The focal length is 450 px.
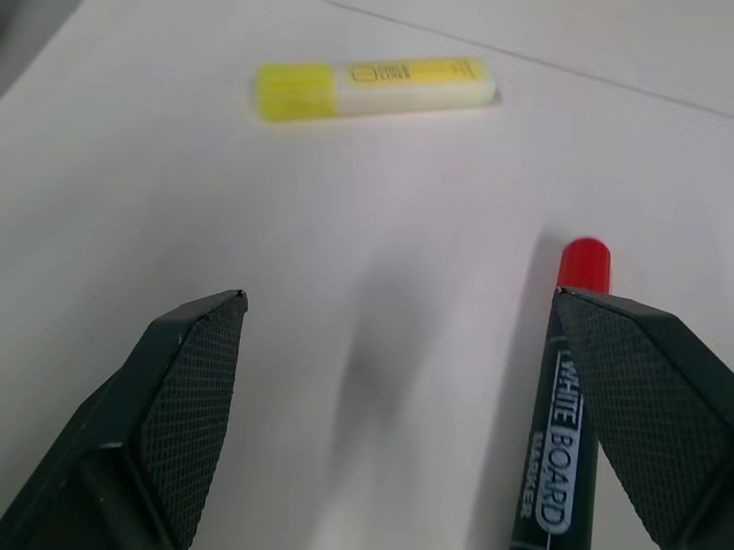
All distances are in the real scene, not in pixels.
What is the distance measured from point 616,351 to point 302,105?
0.533ft

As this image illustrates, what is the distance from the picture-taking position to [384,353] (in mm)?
143

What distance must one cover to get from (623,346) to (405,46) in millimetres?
214

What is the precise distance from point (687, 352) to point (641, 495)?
0.080ft

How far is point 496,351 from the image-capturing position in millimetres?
145

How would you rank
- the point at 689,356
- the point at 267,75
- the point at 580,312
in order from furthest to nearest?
1. the point at 267,75
2. the point at 580,312
3. the point at 689,356

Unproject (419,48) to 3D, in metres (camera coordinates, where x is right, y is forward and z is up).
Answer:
(0.031, 0.241, 0.121)

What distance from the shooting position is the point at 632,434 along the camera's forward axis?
74 millimetres

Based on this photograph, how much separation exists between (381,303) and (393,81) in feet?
0.355

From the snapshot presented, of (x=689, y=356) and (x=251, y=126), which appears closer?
(x=689, y=356)

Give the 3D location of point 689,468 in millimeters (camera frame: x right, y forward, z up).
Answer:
(45, 62, -27)

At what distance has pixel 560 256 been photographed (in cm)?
16.8

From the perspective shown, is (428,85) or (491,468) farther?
(428,85)

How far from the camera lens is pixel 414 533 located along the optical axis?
115mm

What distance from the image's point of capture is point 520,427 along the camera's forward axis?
133 millimetres

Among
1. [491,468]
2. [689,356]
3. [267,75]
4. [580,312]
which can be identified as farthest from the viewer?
[267,75]

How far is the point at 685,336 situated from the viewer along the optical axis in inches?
2.72

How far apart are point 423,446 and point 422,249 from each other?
0.229 ft

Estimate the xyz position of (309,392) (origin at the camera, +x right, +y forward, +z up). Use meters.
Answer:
(-0.015, 0.134, -0.035)

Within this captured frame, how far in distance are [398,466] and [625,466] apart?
6.4 cm

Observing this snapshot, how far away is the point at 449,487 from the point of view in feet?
0.401

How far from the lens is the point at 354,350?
0.143 m
